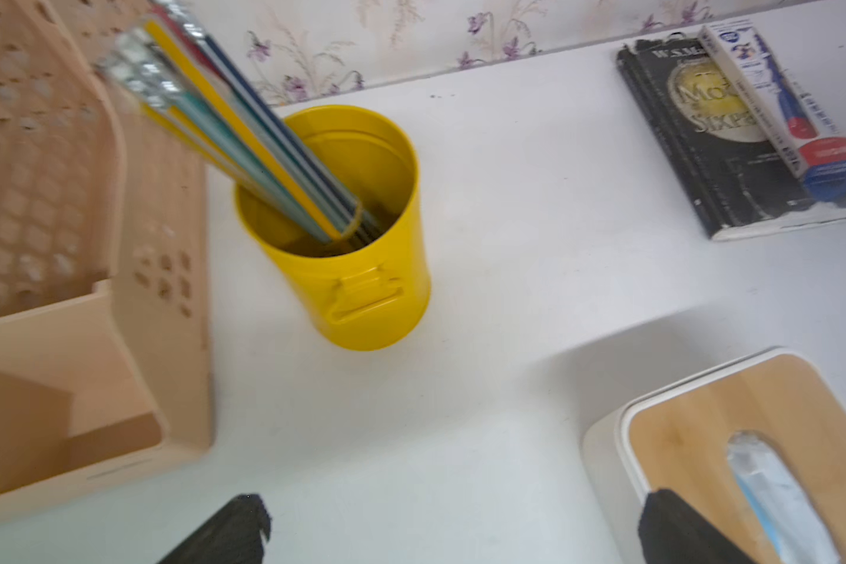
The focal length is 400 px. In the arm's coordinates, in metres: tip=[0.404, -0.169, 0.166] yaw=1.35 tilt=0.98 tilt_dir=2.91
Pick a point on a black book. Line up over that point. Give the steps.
Black book: at (747, 196)
Going straight down, the gripper lands at: (453, 519)
Error right in the image: about 0.237 m
Error up in the image: about 0.211 m
Image right, in the arm's axes = (cos(yaw), sin(yaw)) = (cos(1.35), sin(1.35)) = (0.219, 0.976)
Image up, in the arm's axes = (-sin(yaw), cos(yaw)) = (-0.976, 0.219)
Move = error right * image right + error up * image up = 0.237 * (0.219, 0.976) + 0.211 * (-0.976, 0.219) = (-0.154, 0.278) m
New position = tip + move = (0.404, -0.169) + (-0.154, 0.278) = (0.250, 0.109) m
Distance to move = sqrt((-0.154)^2 + 0.278^2) = 0.318 m
Lined up before moving (within 0.02 m)? 0.318 >= 0.02, so no
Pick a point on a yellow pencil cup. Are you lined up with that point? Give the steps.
Yellow pencil cup: at (363, 292)
Going straight down, the gripper lands at: (453, 519)
Error right in the image: about -0.046 m
Error up in the image: about 0.094 m
Image right, in the arm's axes = (cos(yaw), sin(yaw)) = (cos(1.35), sin(1.35)) = (0.219, 0.976)
Image up, in the arm's axes = (-sin(yaw), cos(yaw)) = (-0.976, 0.219)
Move = error right * image right + error up * image up = -0.046 * (0.219, 0.976) + 0.094 * (-0.976, 0.219) = (-0.102, -0.024) m
New position = tip + move = (0.404, -0.169) + (-0.102, -0.024) = (0.302, -0.193) m
Distance to move = sqrt((-0.102)^2 + (-0.024)^2) = 0.105 m
Lined up (within 0.02 m)? 0.105 >= 0.02, so no
